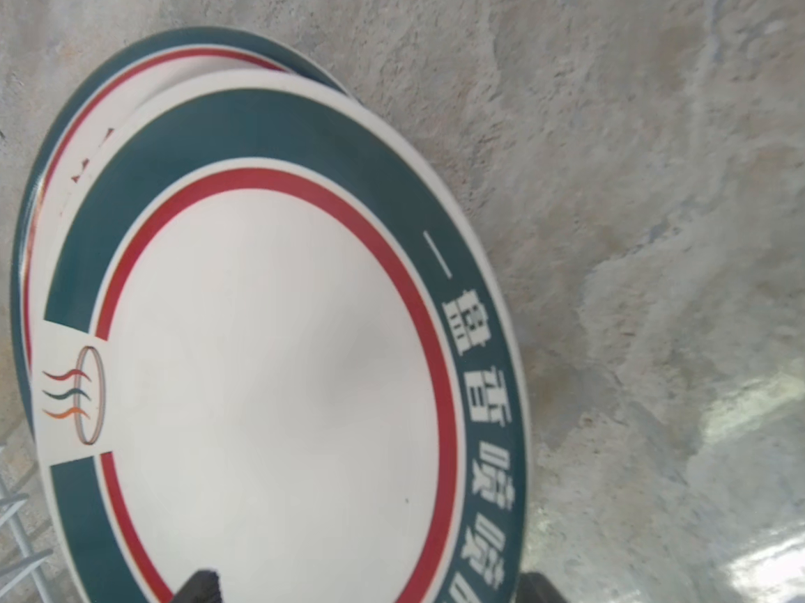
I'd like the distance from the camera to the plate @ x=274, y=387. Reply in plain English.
The plate @ x=274, y=387 has a depth from the camera of 14.1cm.
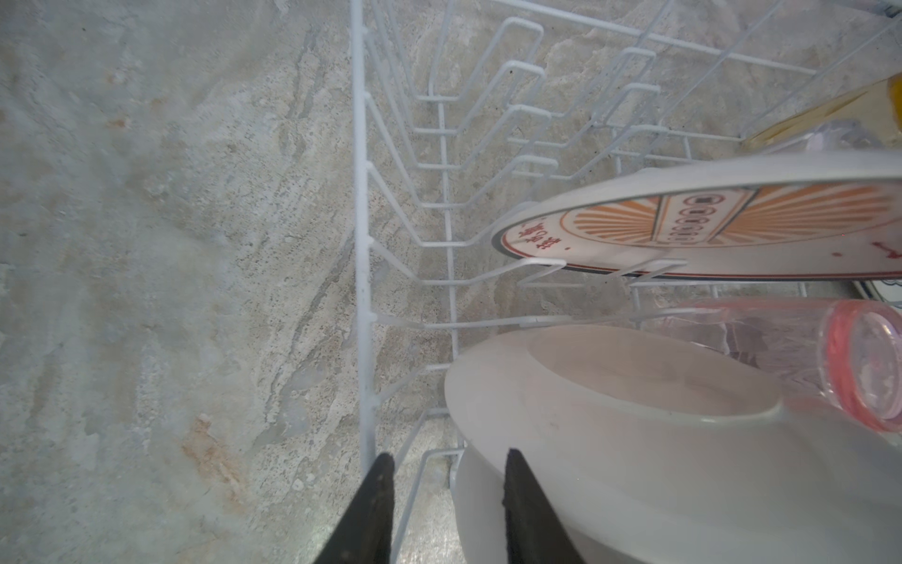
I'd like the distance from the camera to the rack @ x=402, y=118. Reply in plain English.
The rack has a depth from the camera of 24.3cm.
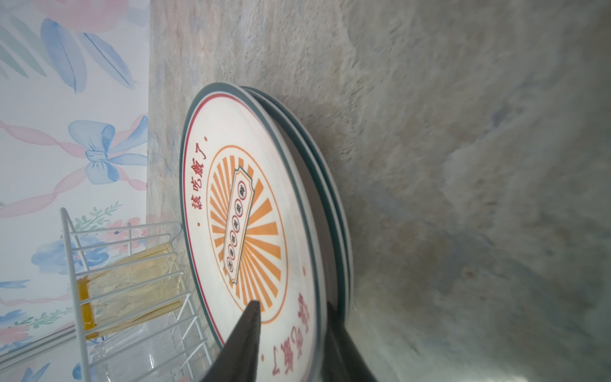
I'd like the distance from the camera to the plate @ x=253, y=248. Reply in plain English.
The plate @ x=253, y=248 has a depth from the camera of 14.0cm.
